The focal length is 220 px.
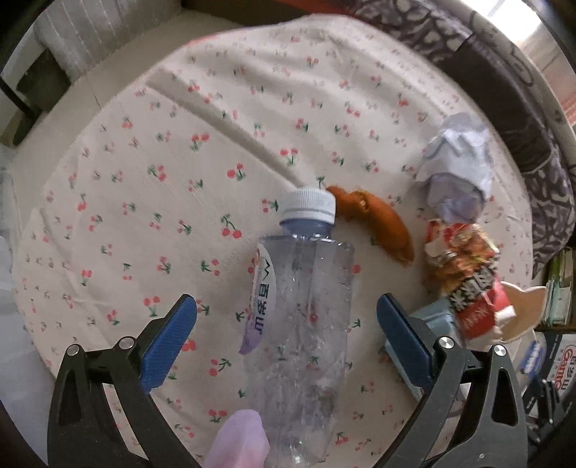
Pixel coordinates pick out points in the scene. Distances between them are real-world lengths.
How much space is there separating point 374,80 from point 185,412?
0.366 metres

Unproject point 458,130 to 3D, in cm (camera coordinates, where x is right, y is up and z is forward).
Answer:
(13.7, 8.4, 12.3)

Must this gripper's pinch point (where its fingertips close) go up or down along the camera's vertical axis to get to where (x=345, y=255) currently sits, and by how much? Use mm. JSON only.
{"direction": "up", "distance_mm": 25}

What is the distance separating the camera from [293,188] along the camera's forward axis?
6.28 inches

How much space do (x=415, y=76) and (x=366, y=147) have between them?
6.73 inches

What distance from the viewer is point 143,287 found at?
0.442ft

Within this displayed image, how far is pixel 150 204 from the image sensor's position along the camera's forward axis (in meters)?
0.145

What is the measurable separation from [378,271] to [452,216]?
87mm

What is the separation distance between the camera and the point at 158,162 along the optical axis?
0.151 m

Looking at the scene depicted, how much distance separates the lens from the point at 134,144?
151mm

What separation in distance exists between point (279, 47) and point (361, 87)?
0.344ft

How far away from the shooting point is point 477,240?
0.113 metres

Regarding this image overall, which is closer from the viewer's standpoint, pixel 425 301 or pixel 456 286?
pixel 456 286

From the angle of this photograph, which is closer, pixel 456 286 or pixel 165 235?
pixel 456 286

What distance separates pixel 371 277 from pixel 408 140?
14.0 cm

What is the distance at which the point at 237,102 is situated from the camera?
0.165 m

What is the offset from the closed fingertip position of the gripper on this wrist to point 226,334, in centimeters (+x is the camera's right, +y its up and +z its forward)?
(-4.2, -3.2, 0.7)

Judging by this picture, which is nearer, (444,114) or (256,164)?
(256,164)

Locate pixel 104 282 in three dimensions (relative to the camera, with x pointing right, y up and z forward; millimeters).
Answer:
(-148, -38, 130)

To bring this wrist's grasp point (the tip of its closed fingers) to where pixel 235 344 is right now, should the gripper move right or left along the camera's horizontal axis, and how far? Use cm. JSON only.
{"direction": "left", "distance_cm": 3.6}

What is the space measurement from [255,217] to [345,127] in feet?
0.364

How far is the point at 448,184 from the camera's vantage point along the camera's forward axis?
0.133 metres

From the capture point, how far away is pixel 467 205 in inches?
5.16

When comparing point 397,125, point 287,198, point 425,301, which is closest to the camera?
point 287,198

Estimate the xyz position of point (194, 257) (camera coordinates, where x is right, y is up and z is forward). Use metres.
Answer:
(-0.064, -0.015, 0.144)

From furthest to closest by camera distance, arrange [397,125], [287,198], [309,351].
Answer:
[397,125] > [287,198] > [309,351]

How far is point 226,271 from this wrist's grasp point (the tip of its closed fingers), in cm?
4.5
